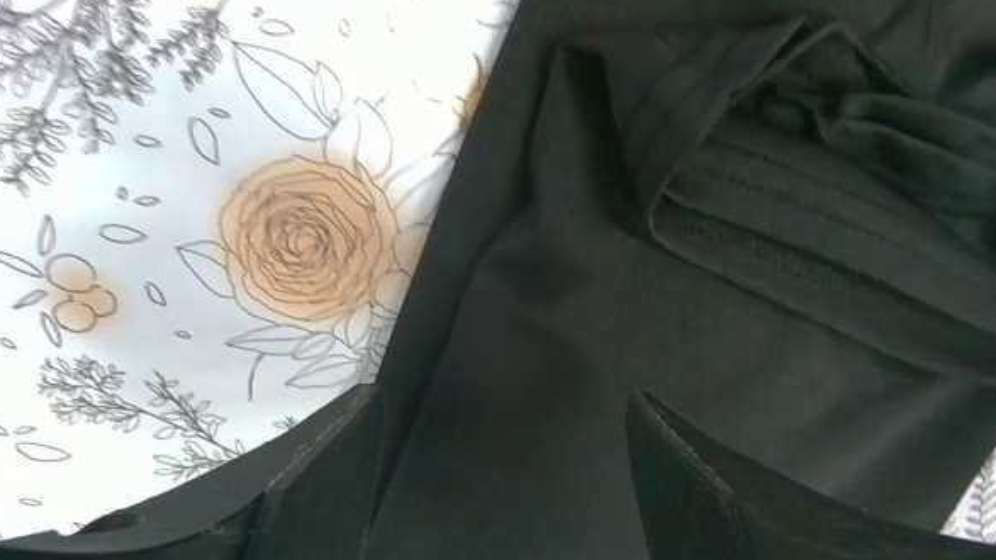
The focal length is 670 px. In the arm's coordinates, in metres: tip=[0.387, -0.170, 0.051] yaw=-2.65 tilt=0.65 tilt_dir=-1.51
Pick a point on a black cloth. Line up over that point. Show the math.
Black cloth: pixel (762, 206)
Going straight down, the gripper lands at: (476, 373)
Error right in the picture ≈ 0.062 m
Error up in the picture ≈ 0.043 m
Picture right, in the arm's axes = (cos(yaw), sin(yaw)) = (cos(-2.65), sin(-2.65)) = (-0.882, -0.472)
Picture up, in the arm's axes = (-sin(yaw), cos(yaw)) = (0.472, -0.882)
Move = error right * picture right + error up * picture up = 0.062 * (-0.882, -0.472) + 0.043 * (0.472, -0.882) = (-0.034, -0.067) m
Target = tip + move = (0.387, -0.170) + (-0.034, -0.067) = (0.353, -0.237) m
Distance to move = sqrt((-0.034)^2 + (-0.067)^2) = 0.075 m
Lined up already (within 0.02 m)? 0.075 >= 0.02, so no
